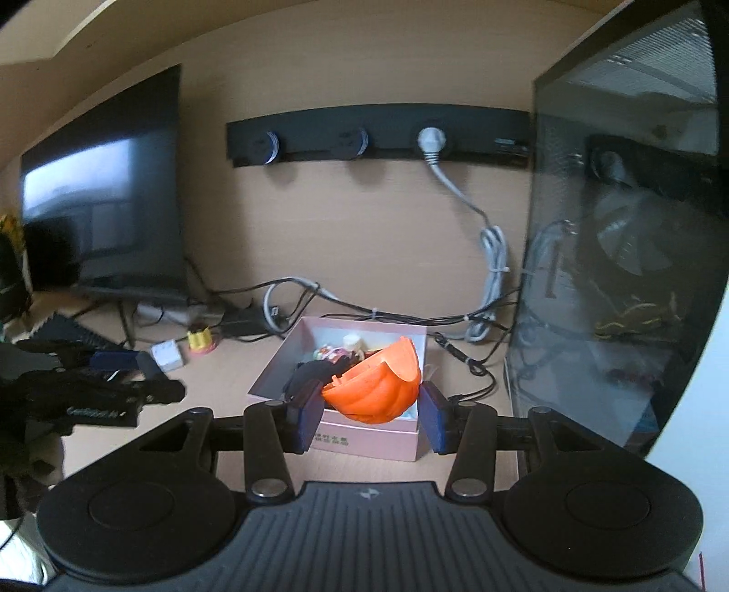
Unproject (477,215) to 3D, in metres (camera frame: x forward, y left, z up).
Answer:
(0.489, -0.164, 0.137)

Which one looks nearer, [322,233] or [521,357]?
[521,357]

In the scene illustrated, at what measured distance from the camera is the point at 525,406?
1.144 ft

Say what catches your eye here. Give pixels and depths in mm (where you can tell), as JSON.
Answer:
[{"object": "monitor", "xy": [100, 200], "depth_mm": 511}, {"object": "computer case", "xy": [628, 255]}, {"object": "box", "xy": [372, 441], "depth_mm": 349}, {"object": "desk", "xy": [218, 387], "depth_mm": 473}]

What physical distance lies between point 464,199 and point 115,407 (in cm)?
43.4

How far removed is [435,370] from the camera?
510 mm

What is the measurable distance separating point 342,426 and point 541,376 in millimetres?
215

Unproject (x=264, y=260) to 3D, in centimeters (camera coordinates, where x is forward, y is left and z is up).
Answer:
(61.8, 19.7, 8.6)

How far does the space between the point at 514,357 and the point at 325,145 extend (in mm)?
419

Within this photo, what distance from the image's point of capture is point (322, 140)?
480 millimetres

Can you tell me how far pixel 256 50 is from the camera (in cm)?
44.4

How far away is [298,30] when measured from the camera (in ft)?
1.365

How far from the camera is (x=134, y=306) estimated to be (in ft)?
2.308

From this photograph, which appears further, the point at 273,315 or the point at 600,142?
the point at 273,315

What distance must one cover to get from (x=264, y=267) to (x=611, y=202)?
57.1cm

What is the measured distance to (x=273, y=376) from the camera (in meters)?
0.424

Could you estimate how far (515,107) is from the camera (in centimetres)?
39.7

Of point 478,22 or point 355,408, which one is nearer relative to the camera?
point 355,408
